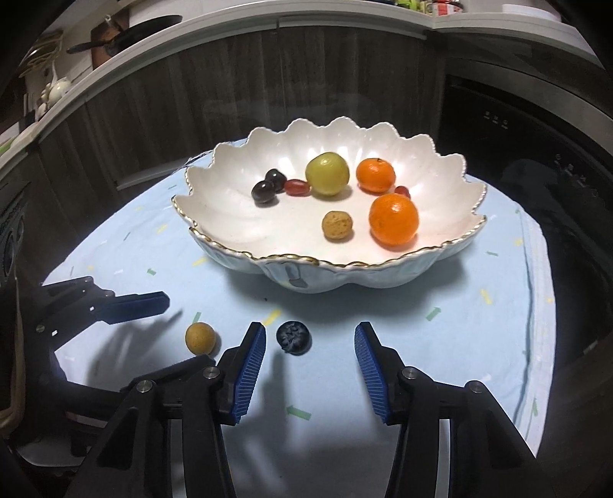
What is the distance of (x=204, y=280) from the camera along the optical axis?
0.631ft

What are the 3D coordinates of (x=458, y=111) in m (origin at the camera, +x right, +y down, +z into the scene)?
(0.344, -0.352, 0.376)

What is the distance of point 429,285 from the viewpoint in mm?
172

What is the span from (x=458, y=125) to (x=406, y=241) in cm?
45.8

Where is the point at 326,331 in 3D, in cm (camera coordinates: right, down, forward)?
(1.2, 4.5, 15.6)

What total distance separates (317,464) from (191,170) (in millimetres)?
265

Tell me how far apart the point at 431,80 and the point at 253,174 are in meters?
0.545

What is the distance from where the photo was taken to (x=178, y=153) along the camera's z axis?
0.532 m

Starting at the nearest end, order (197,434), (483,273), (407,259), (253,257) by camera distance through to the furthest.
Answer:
1. (197,434)
2. (407,259)
3. (253,257)
4. (483,273)

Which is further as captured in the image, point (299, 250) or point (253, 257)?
point (299, 250)

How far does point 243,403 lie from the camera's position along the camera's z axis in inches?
2.94

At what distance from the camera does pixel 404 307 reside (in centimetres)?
16.2

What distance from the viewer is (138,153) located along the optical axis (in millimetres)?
502

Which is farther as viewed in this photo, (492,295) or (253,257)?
(492,295)

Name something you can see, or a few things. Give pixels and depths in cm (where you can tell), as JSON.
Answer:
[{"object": "pan", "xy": [127, 32]}, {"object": "blueberry", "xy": [294, 337], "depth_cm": 14.3}]

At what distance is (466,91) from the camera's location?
31.9 cm

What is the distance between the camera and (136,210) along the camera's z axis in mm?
285

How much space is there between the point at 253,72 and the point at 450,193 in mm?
505
